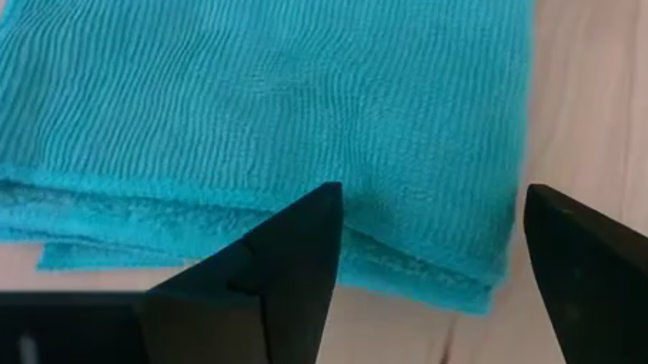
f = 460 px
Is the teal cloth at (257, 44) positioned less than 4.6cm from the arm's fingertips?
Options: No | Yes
No
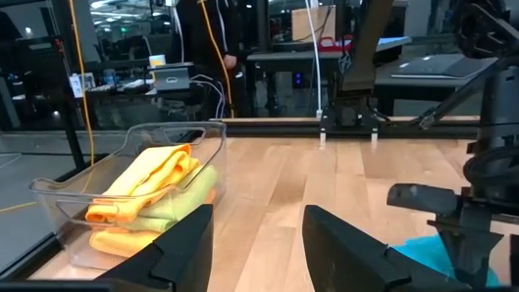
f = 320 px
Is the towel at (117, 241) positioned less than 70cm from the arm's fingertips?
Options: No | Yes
Yes
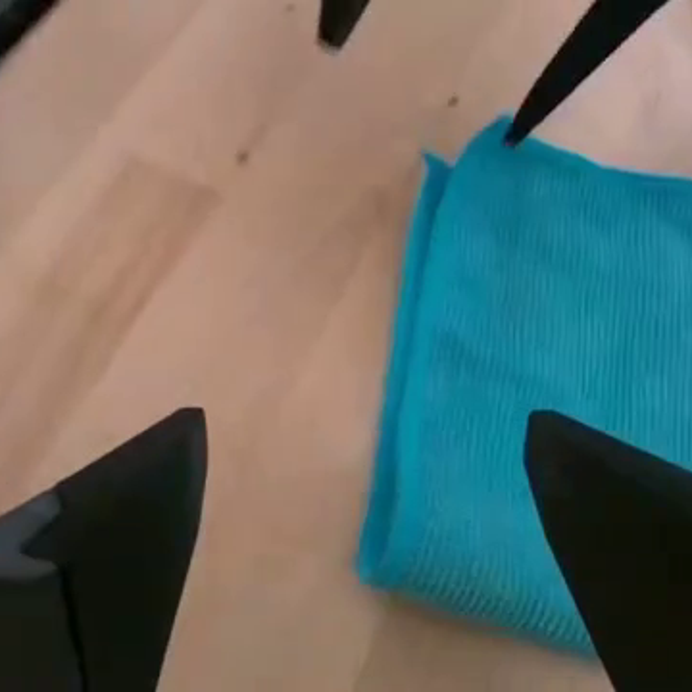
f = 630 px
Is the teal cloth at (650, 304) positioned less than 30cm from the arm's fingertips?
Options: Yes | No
Yes
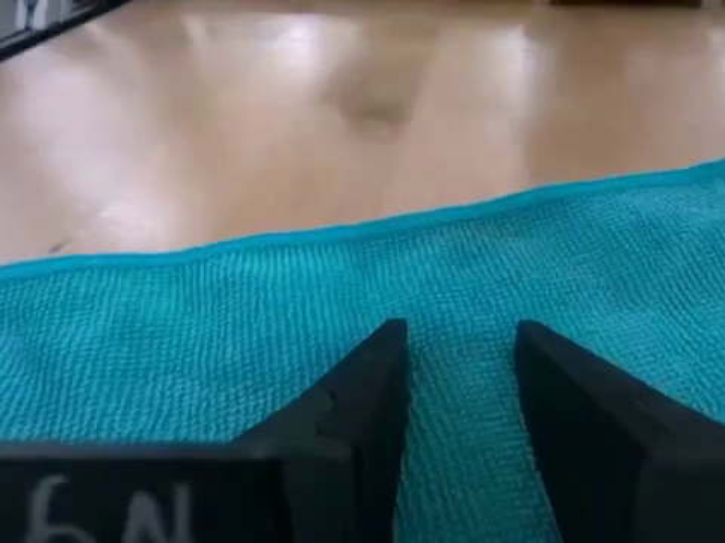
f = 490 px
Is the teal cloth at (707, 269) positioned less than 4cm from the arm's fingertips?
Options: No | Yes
No
